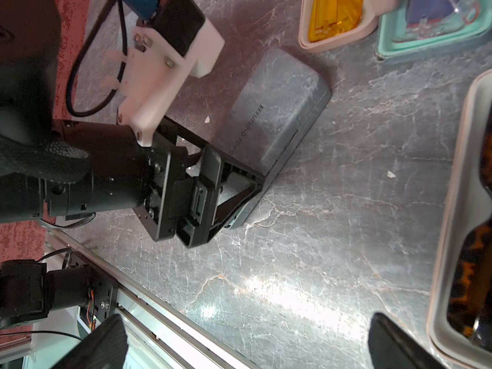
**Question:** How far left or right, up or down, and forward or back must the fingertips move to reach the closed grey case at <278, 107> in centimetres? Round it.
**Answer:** right 3, up 5, forward 16

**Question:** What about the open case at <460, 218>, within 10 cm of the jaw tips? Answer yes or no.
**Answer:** no

